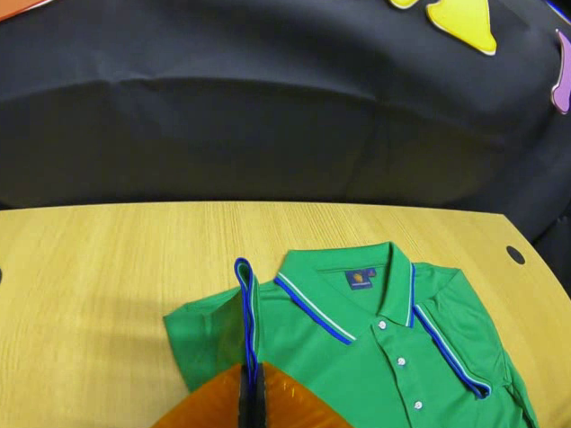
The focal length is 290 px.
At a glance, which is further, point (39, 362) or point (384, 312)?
point (384, 312)

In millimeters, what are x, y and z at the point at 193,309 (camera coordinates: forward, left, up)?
(215, 75, -88)

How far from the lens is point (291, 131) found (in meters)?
0.323

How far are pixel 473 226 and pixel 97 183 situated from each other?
0.610 meters

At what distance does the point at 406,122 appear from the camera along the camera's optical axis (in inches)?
13.45

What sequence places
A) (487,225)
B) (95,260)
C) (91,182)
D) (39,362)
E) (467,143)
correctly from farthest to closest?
(487,225), (467,143), (91,182), (95,260), (39,362)

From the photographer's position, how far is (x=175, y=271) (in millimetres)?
247

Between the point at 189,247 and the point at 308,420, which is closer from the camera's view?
the point at 308,420

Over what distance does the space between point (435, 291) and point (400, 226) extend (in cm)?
13.6

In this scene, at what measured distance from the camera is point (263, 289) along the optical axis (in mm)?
247

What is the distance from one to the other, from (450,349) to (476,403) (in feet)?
0.237

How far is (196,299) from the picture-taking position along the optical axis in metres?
0.225

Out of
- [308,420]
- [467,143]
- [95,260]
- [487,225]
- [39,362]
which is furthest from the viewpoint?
[487,225]

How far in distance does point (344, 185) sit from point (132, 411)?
379 millimetres

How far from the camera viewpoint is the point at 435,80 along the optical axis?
0.990 feet

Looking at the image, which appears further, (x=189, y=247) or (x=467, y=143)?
(x=467, y=143)

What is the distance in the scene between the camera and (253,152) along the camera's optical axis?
33.0cm

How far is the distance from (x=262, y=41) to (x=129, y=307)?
0.314m

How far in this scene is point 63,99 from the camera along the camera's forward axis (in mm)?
218

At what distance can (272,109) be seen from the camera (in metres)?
0.299

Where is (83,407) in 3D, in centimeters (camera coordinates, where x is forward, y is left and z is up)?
(11.5, 13.7, -14.6)

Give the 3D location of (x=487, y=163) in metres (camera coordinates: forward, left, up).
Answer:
(0.419, -0.366, 0.118)

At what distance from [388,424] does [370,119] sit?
359 mm
